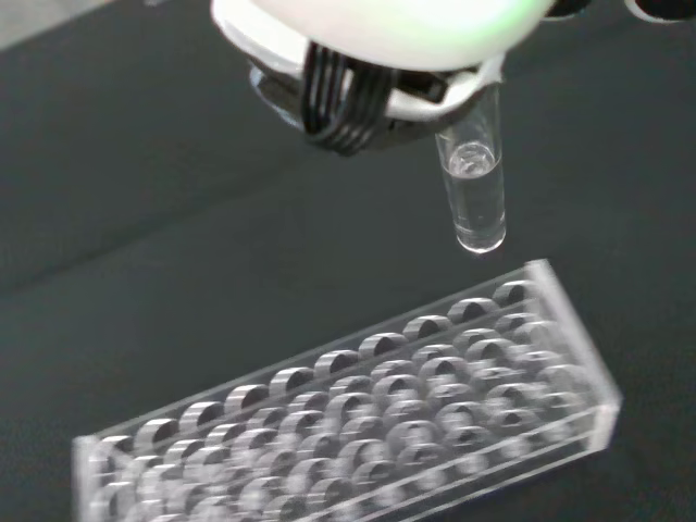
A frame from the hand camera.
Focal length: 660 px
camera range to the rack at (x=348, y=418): 38.9 centimeters
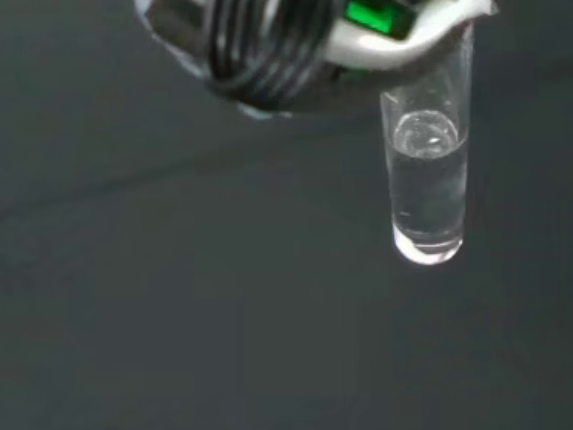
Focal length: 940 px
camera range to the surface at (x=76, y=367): 46.6 centimeters
